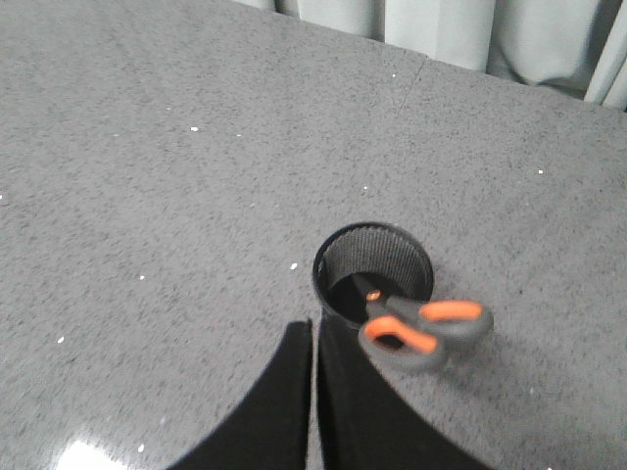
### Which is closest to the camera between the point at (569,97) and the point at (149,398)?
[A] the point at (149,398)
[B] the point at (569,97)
[A]

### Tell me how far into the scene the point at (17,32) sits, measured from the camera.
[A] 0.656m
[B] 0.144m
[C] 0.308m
[A]

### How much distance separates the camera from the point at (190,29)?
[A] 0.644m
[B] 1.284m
[A]

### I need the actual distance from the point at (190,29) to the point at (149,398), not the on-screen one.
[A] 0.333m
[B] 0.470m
[B]

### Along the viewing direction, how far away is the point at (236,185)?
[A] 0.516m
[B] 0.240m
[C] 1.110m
[A]

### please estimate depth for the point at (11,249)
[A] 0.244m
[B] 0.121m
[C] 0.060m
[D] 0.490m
[D]

